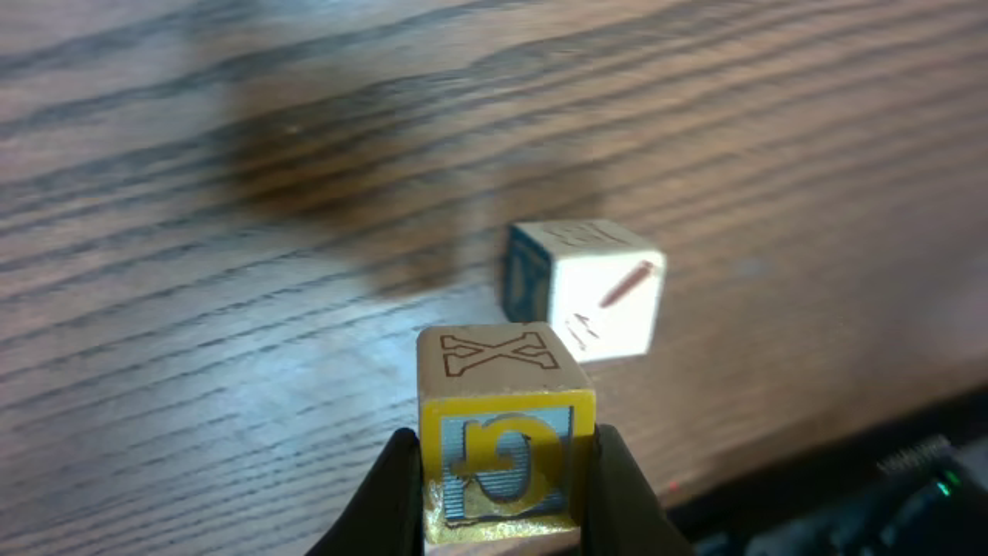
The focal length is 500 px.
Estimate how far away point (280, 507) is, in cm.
15.1
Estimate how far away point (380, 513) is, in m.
0.07
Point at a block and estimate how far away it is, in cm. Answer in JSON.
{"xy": [505, 393], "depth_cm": 8.8}
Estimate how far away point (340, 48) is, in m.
0.11
